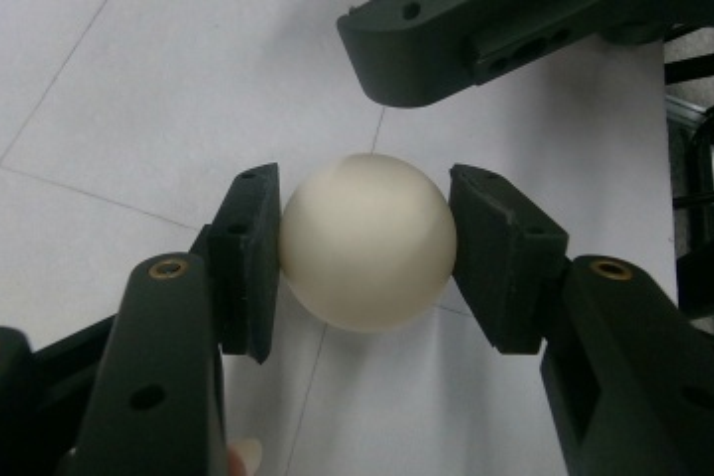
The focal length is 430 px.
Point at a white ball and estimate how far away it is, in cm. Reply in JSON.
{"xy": [367, 233], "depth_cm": 7.6}
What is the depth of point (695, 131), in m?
1.084
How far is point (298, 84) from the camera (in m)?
0.139
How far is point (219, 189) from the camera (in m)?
0.121
